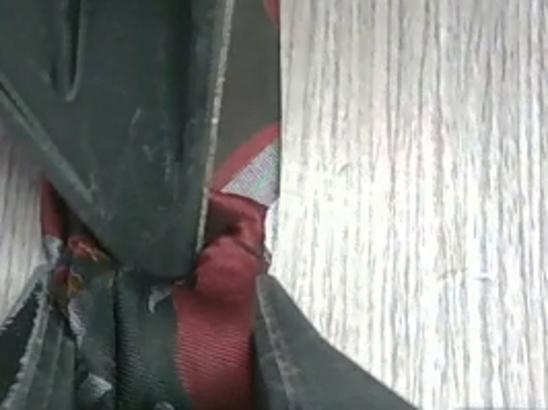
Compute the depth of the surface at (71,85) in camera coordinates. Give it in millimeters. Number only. 121
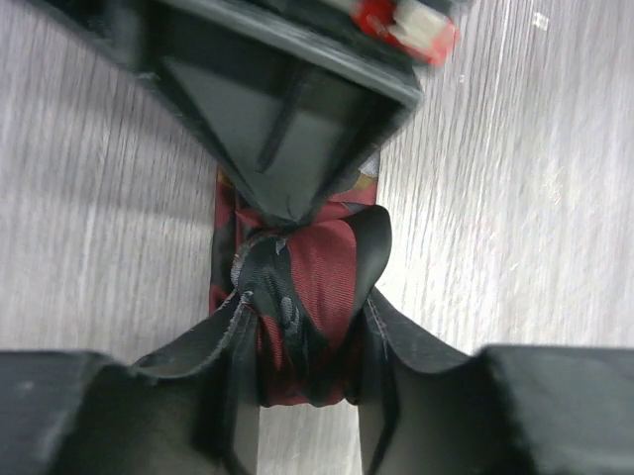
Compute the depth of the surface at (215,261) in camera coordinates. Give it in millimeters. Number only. 159
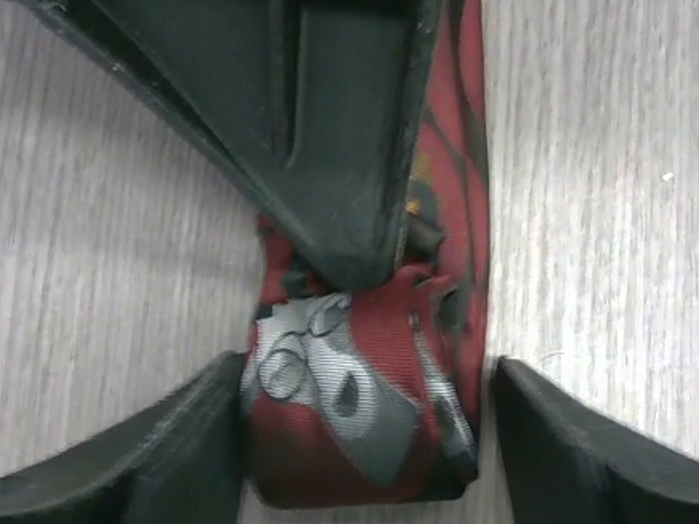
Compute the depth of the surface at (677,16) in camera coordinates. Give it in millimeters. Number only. 166
